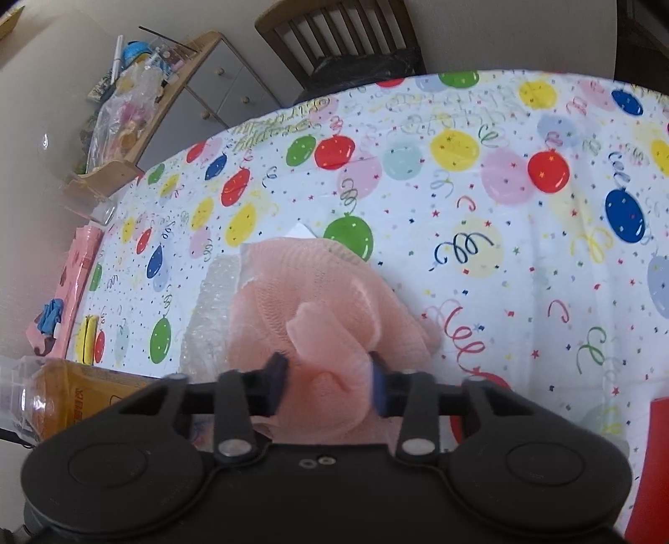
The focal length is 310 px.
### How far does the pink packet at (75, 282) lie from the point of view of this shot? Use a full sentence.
The pink packet at (75, 282) is at a depth of 46.8 cm.

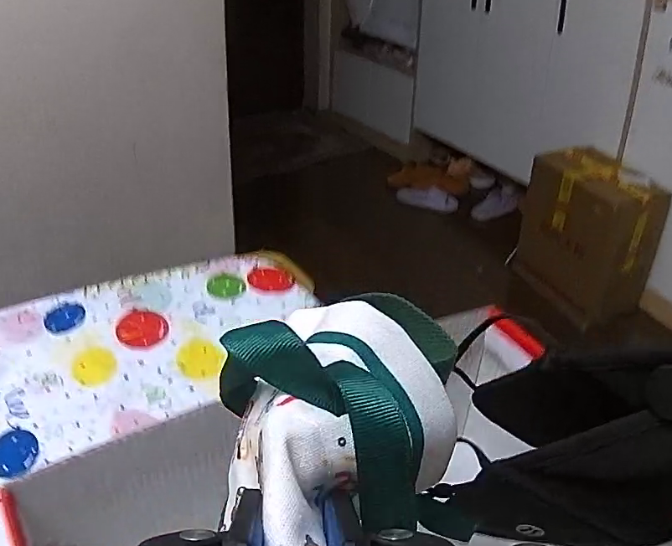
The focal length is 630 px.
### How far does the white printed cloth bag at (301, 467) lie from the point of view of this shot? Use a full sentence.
The white printed cloth bag at (301, 467) is at a depth of 13.0 cm.

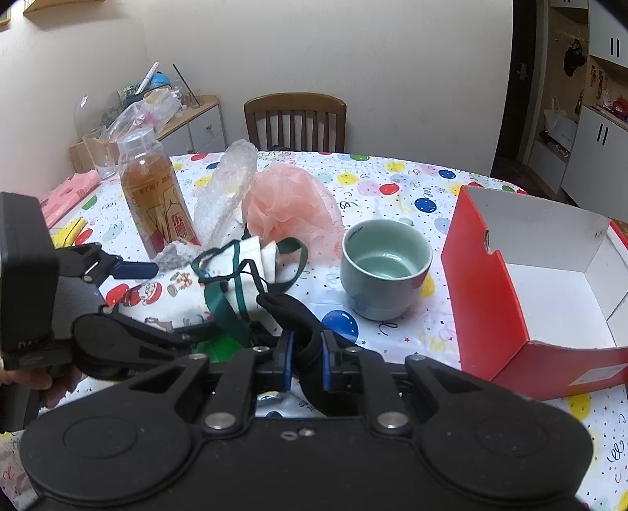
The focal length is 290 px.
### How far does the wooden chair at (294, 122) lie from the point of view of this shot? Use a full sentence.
The wooden chair at (294, 122) is at a depth of 112.0 cm.

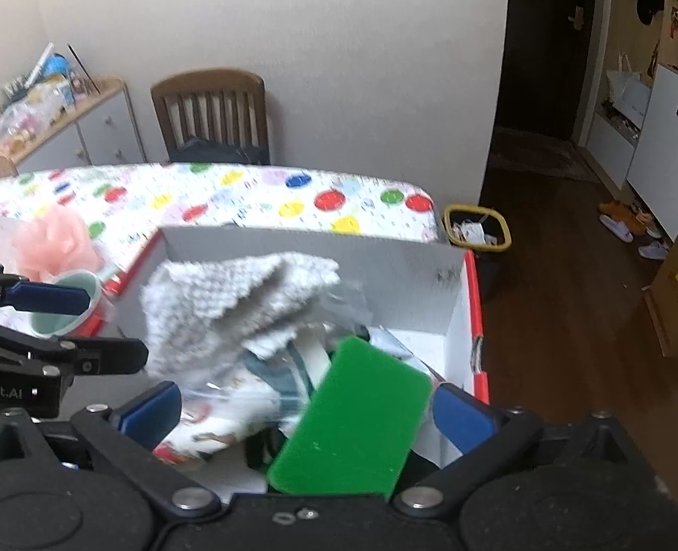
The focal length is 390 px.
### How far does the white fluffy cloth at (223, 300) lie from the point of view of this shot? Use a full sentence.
The white fluffy cloth at (223, 300) is at a depth of 23.9 cm.

